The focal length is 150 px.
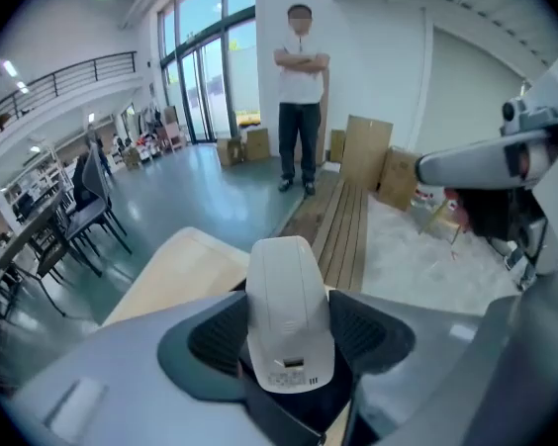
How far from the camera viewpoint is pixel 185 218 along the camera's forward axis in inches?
48.41

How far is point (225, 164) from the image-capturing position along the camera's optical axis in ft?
6.95

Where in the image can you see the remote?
[287,300]

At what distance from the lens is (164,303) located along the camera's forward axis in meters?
0.27

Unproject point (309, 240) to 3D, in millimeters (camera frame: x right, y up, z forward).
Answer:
(223, -133, 1094)

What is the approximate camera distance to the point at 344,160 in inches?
77.23

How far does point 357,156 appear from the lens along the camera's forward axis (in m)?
1.84

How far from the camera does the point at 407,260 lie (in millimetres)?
1103

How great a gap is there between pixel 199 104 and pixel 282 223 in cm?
367.0

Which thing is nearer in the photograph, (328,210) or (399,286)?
(399,286)

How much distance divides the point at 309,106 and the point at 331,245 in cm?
109.7

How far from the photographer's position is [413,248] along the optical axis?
1.19 m

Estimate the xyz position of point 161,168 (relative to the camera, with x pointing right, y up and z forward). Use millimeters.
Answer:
(-2202, 1001, 2322)

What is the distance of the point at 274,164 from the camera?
6.687ft

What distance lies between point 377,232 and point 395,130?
139.6 centimetres

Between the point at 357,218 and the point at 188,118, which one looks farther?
the point at 188,118

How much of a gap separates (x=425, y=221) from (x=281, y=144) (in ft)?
6.33

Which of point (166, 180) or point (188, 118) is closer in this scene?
point (166, 180)

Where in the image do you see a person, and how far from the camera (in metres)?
[302,93], 0.863 metres
